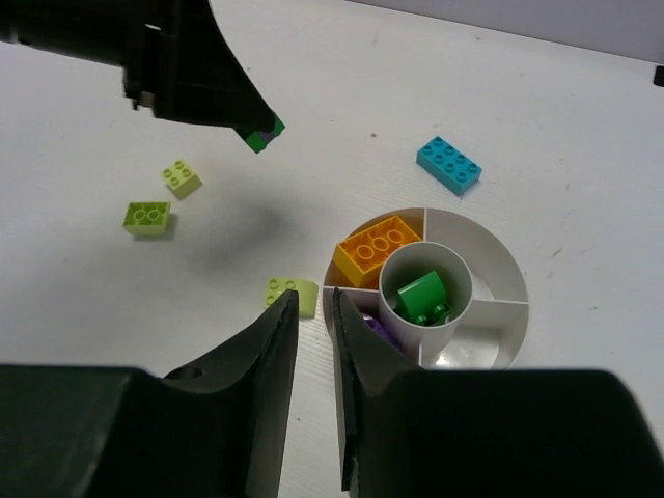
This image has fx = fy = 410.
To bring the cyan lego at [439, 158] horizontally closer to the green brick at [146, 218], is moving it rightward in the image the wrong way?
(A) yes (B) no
(A)
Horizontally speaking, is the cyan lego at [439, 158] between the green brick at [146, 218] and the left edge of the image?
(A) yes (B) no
(B)
